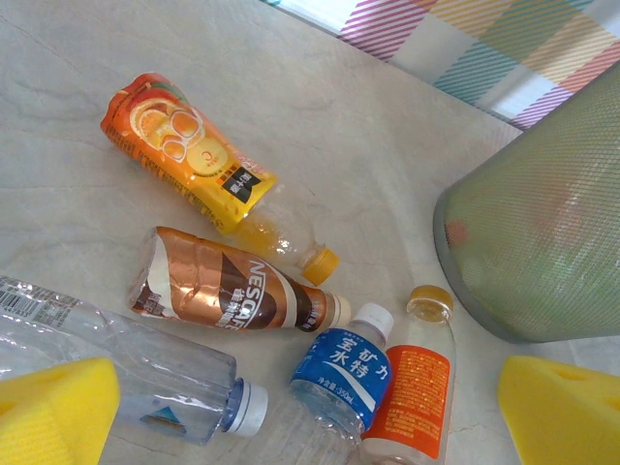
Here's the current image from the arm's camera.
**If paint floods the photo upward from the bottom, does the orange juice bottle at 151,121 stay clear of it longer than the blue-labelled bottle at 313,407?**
Yes

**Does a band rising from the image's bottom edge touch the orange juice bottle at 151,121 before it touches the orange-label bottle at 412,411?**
No

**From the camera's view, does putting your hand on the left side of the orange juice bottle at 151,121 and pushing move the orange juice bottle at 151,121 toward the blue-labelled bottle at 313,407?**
Yes

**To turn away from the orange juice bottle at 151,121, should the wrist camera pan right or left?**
Right

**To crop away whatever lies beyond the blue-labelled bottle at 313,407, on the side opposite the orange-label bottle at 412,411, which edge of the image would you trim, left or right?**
Left

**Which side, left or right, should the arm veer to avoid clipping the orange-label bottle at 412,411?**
Left

